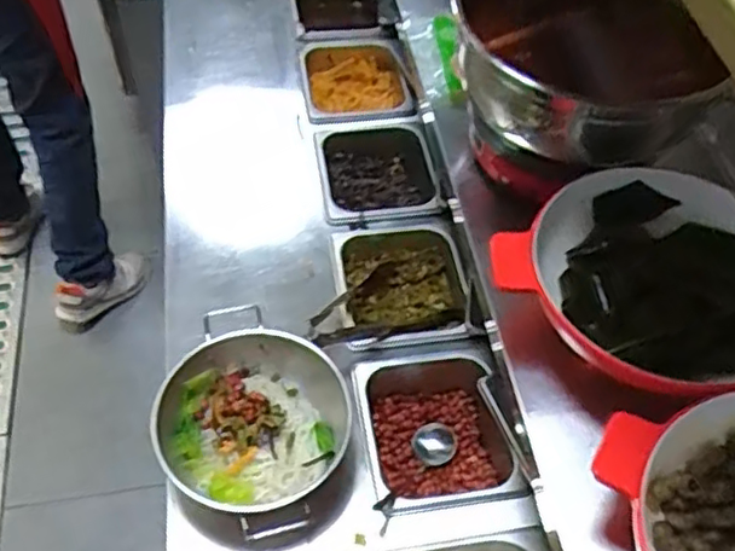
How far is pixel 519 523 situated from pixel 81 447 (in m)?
1.074

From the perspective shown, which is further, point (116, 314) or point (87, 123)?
point (116, 314)

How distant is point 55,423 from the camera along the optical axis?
1.559 m

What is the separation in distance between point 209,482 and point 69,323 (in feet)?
3.600

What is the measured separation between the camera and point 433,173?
103.6 cm

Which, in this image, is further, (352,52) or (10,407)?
(10,407)

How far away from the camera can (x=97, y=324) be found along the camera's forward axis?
171.3cm

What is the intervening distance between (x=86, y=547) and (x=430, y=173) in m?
0.966

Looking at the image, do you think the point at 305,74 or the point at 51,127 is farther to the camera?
the point at 51,127

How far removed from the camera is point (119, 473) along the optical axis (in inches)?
58.54

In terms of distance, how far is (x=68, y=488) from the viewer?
1.487 meters

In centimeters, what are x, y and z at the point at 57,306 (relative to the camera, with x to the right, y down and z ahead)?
(-66.9, 6.7, 165.8)

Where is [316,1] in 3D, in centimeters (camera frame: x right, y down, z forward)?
(-8.7, -46.2, 129.6)

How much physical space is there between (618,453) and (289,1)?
1004 millimetres

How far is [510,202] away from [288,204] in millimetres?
764

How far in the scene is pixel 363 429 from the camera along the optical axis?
2.609ft

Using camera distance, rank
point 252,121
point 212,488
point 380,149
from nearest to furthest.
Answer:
point 212,488 < point 380,149 < point 252,121

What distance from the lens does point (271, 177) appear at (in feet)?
4.508

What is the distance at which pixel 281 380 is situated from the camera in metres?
0.794

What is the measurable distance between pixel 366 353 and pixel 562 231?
296mm

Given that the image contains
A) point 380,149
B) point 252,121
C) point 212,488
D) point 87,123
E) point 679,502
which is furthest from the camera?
point 87,123

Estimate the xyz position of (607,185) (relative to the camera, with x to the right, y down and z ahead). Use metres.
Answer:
(0.209, -0.078, 0.669)

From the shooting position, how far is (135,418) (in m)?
1.538
